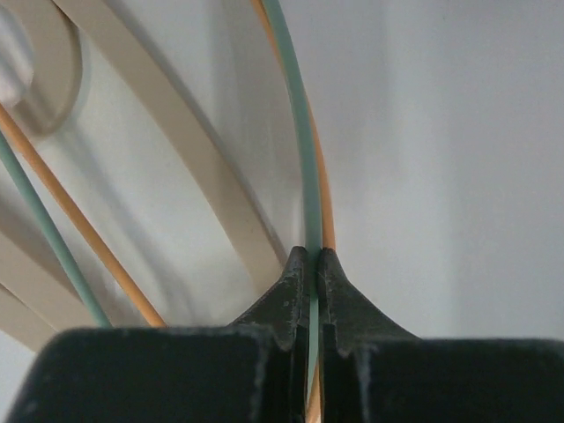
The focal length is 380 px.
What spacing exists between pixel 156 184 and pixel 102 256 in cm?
3.9

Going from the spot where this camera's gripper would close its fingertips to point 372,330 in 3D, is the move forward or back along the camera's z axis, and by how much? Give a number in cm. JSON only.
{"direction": "back", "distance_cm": 11.6}

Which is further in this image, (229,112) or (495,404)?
(229,112)

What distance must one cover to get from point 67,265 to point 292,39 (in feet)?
0.460

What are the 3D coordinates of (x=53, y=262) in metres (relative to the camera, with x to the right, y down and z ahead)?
(-0.101, 0.023, 0.178)

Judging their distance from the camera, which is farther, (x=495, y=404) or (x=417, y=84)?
(x=417, y=84)

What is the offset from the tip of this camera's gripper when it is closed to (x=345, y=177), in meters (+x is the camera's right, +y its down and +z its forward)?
(0.016, -0.033, 0.027)

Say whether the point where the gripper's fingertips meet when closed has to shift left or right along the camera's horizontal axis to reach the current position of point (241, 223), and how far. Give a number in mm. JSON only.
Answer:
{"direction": "left", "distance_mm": 32}

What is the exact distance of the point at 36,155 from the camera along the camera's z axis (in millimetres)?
171

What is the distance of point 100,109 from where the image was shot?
0.173m

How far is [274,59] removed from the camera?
171mm

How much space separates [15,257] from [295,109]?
0.137m

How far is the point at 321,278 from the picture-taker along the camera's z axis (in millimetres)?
109

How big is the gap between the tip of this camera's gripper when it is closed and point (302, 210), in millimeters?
32

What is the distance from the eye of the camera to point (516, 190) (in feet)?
0.578

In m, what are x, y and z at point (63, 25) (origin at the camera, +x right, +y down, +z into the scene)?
(-0.091, -0.078, 0.168)

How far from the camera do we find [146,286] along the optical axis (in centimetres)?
17.9

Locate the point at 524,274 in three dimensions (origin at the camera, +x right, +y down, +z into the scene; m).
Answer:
(0.123, 0.032, 0.180)

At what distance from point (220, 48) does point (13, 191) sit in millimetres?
109

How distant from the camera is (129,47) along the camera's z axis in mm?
169

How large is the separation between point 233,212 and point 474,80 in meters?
0.130

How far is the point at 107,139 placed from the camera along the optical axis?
174 millimetres

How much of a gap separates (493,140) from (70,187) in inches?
7.72

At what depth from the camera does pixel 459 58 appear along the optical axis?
0.561 feet
